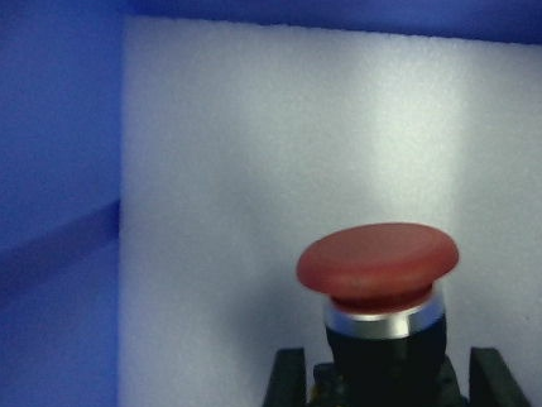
- alignment offset from the tool axis to the red-capped button: left 5 millimeters / up 39 millimeters
